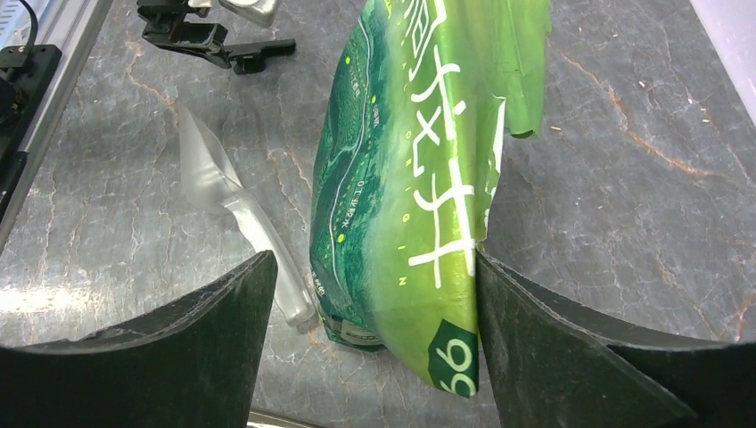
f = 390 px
If you tore the picture into two strips with a vertical tear separating the scoop seen at x=216, y=192 from the green printed pouch seen at x=437, y=89, which strip would the scoop seen at x=216, y=192 be on, the right or left strip?
left
Looking at this photo, which side of the green printed pouch seen at x=437, y=89 holds the scoop seen at x=216, y=192, right or left?
left
If a function returns true when its first argument is nearer the camera, does `check(the scoop seen at x=216, y=192, the green printed pouch seen at x=437, y=89)` return true?
no
Rotating the picture 90 degrees counterclockwise, which would sit farther left, the scoop seen at x=216, y=192 or the green printed pouch seen at x=437, y=89?
the green printed pouch
